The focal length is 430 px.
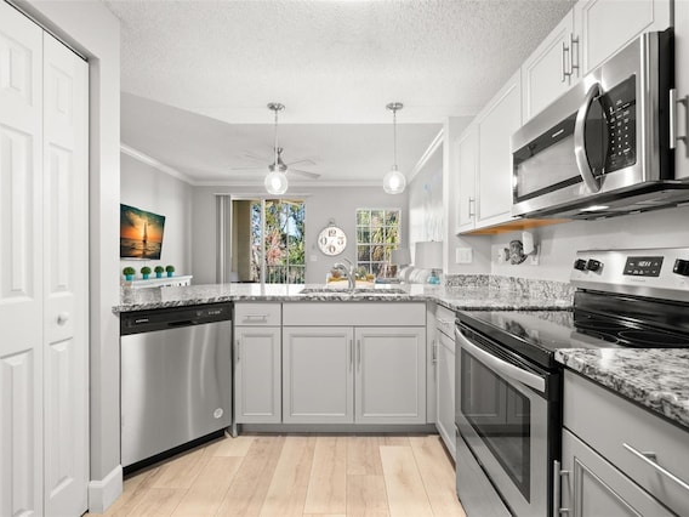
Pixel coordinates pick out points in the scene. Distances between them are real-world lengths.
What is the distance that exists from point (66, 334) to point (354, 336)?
155cm

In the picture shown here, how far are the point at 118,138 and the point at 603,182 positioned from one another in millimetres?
2141

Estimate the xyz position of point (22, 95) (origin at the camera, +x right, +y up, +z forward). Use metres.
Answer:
(-1.15, 0.58, 1.52)

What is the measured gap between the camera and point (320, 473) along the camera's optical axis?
2.22 meters

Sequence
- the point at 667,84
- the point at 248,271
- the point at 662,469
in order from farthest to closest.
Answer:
the point at 248,271, the point at 667,84, the point at 662,469

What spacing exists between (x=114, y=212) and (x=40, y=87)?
0.63m

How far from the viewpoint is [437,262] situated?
452 cm

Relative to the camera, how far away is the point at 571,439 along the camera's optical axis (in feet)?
3.30

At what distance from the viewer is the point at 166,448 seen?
7.57 feet

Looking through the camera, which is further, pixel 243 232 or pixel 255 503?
pixel 243 232

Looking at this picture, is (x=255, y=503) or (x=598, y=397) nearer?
(x=598, y=397)

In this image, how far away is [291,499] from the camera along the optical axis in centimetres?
198

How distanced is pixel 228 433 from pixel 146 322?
3.24ft

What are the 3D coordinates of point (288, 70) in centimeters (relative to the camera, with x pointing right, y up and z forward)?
(-38, 126, 285)

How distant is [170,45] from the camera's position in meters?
2.50

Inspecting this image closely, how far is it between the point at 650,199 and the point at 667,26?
540 millimetres

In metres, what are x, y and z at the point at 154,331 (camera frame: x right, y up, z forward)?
(-1.00, -0.39, 2.25)

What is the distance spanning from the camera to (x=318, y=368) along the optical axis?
2.70m

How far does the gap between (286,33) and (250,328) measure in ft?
5.71

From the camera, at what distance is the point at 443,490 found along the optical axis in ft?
6.72

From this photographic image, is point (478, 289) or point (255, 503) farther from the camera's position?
point (478, 289)

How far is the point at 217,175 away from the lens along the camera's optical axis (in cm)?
721

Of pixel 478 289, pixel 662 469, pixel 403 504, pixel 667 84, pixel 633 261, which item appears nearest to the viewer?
pixel 662 469
